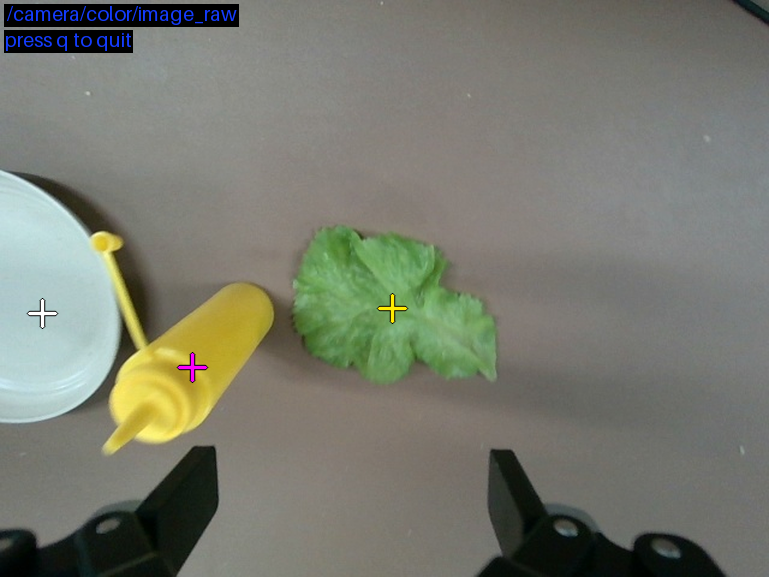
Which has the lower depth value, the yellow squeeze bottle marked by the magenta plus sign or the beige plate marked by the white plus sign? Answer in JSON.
{"estimate": "yellow squeeze bottle"}
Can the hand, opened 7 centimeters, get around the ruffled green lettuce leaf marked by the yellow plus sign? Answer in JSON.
{"estimate": false}
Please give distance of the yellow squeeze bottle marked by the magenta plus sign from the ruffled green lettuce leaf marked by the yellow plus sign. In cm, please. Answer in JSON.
{"estimate_cm": 15.4}
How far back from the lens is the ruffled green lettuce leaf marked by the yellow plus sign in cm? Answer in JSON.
{"estimate_cm": 34.4}
